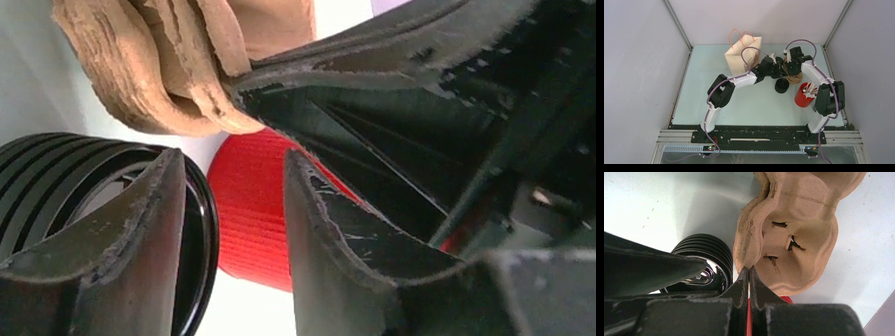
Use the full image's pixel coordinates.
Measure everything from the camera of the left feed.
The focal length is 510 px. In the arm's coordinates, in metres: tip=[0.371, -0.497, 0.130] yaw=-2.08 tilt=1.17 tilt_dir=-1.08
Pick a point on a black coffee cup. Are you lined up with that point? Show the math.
Black coffee cup: pixel (16, 186)
Going straight down, the gripper lands at: (231, 160)
Gap right in the picture: about -0.030 m
Gap up in the picture: about -0.011 m
Picture right, in the arm's axes = (cos(yaw), sin(yaw)) = (cos(-2.08), sin(-2.08)) = (-0.487, -0.873)
Picture up, in the arm's axes = (-sin(yaw), cos(yaw)) = (0.873, -0.487)
Move = gap right * picture right + gap up * picture up = -0.030 * (-0.487, -0.873) + (-0.011) * (0.873, -0.487) = (0.005, 0.032) m
New position = tip + move = (0.371, -0.497) + (0.005, 0.032) = (0.376, -0.465) m
Distance to move = sqrt(0.005^2 + 0.032^2) = 0.032 m
Lined up (within 0.02 m)? 0.032 >= 0.02, so no
